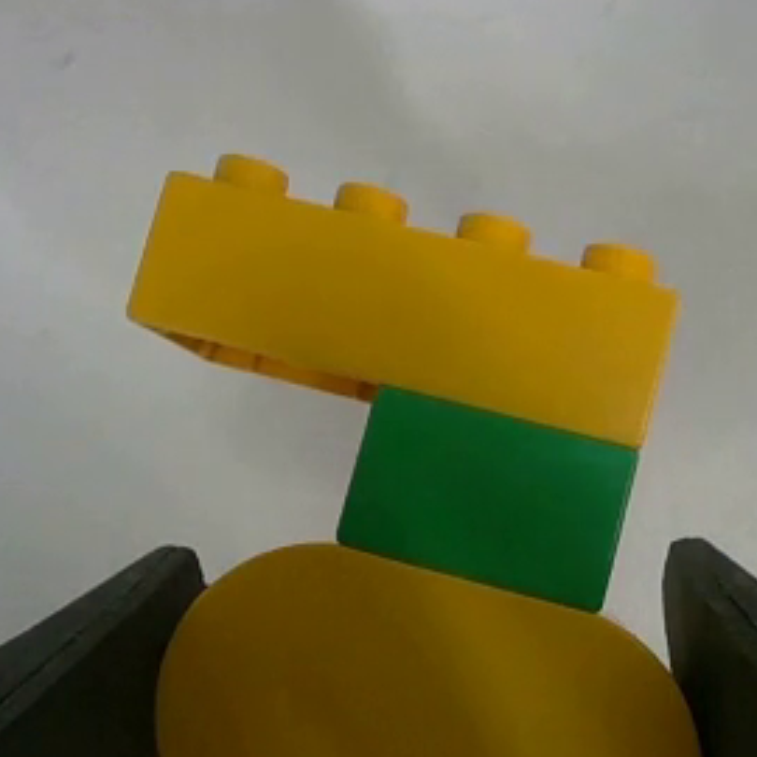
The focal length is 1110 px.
Prompt: Scanning the image from right to left, is the yellow brick @ [340, 298] passed before the green brick @ [478, 494]? Answer in JSON.
Response: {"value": "no"}

Prompt: Nudge the yellow brick @ [340, 298] a little leftward in the picture: are the green brick @ [478, 494] and the yellow brick @ [340, 298] then further apart or closer together? Answer in JSON.
Response: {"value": "further apart"}

Prompt: A caption banner slides in from one edge of the photo. From which edge, bottom or top, must it come to cover the green brick @ [478, 494] before the yellow brick @ [340, 298]? Answer in JSON.
Response: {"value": "bottom"}

